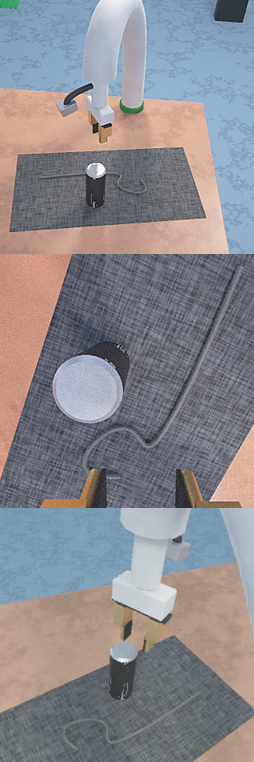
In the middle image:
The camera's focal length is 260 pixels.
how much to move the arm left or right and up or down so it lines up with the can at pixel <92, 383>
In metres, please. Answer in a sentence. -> You point straight at the can at pixel <92, 383> after moving 0.035 meters left and 0.038 meters up.
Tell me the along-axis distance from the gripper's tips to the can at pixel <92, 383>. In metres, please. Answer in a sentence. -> For the fingertips to be even with the can at pixel <92, 383>, the arm must advance 0.069 meters.
